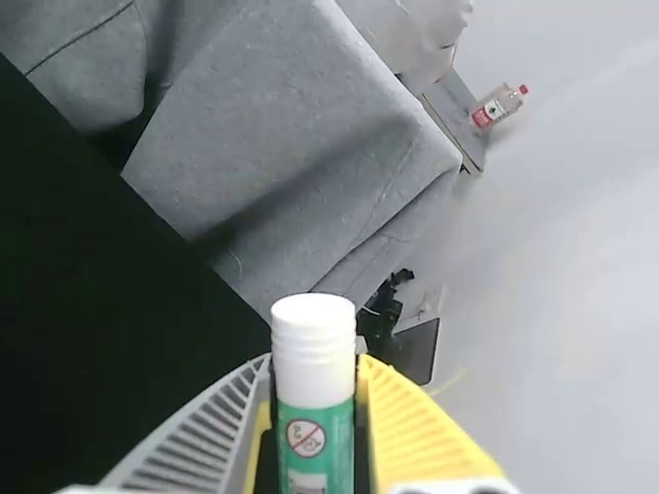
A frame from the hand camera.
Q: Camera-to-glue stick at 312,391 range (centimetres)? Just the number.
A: 11.5
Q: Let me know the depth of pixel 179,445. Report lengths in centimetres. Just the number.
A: 8.7
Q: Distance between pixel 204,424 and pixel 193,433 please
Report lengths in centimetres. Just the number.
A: 0.4
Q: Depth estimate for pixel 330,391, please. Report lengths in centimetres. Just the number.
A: 11.6
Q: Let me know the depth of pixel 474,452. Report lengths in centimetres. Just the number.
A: 9.0
